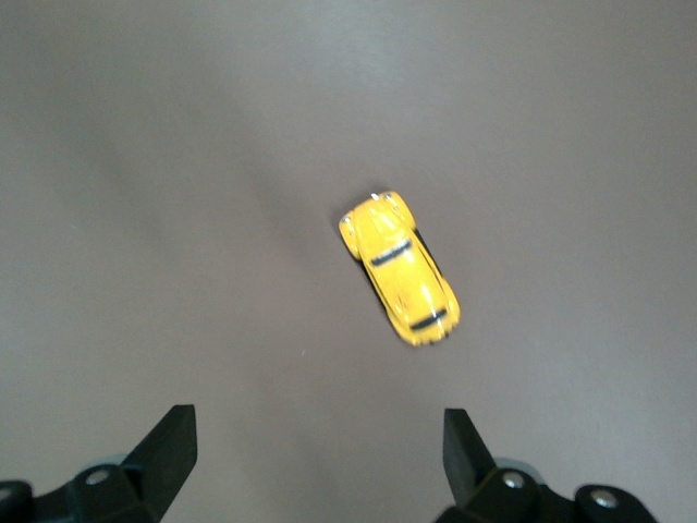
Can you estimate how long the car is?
Approx. 10.4 centimeters

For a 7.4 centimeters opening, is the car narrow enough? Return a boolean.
True

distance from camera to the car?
Approx. 26.5 centimeters

